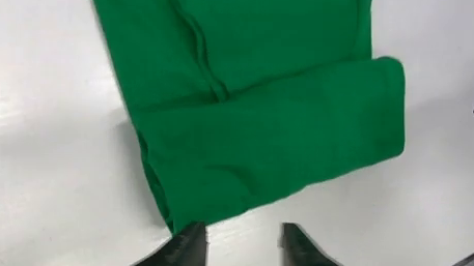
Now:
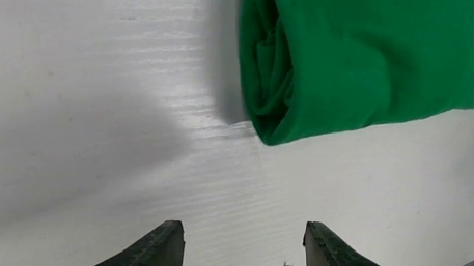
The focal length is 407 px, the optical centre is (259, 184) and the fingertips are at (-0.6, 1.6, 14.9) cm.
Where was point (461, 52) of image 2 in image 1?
[283, 157]
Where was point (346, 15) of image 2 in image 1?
[195, 158]
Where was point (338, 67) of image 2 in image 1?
[199, 188]
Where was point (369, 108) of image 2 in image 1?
[236, 202]
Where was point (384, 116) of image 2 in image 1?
[254, 203]
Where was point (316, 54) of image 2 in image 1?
[180, 185]
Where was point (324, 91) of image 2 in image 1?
[193, 203]
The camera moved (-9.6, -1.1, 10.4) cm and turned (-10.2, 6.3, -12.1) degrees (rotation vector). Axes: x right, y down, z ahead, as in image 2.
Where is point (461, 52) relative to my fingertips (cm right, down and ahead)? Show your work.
Same point in image 1: (283, 157)
Lens distortion: small
Without the rotation = (283, 157) rotated by (10.2, -6.3, 12.1) degrees = (252, 84)
Shift in x = 252 - 461 = -209 px
Pixels from centre = 252 - 259 = -7 px
Depth = (focal length * move right - pixels from centre * move ahead) / shift = (407 * (-9.6) - (-7) * 10.4) / (-209) = (-3907.2 - (-72.8)) / (-209) = -3834.4 / (-209) = 18.3 cm
Right of the camera = (x - centre x) * depth / focal length = (461 - 259) * 18.3 / 407 = 9.1 cm
Down from the camera = (y - centre y) * depth / focal length = (52 - 184) * 18.3 / 407 = -5.9 cm
Offset = (right, down, depth) - fingertips = (9.1, -5.9, 18.3) - (-0.6, 1.6, 14.9) = (9.7, -7.5, 3.4) cm
Is that point where the fingertips would close? no
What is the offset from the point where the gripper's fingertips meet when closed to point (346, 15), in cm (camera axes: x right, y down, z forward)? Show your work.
Same point in image 1: (195, 158)
Lens distortion: small
Without the rotation = (195, 158) rotated by (10.2, -6.3, 12.1) degrees = (161, 64)
Shift in x = 161 - 346 = -185 px
Pixels from centre = 161 - 259 = -98 px
Depth = (focal length * move right - pixels from centre * move ahead) / shift = (407 * (-9.6) - (-98) * 10.4) / (-185) = (-3907.2 - (-1019.2)) / (-185) = -2888 / (-185) = 15.6 cm
Right of the camera = (x - centre x) * depth / focal length = (346 - 259) * 15.6 / 407 = 3.3 cm
Down from the camera = (y - centre y) * depth / focal length = (15 - 184) * 15.6 / 407 = -6.5 cm
Offset = (right, down, depth) - fingertips = (3.3, -6.5, 15.6) - (-0.6, 1.6, 14.9) = (3.9, -8.1, 0.7) cm
Is that point where the fingertips would close? no
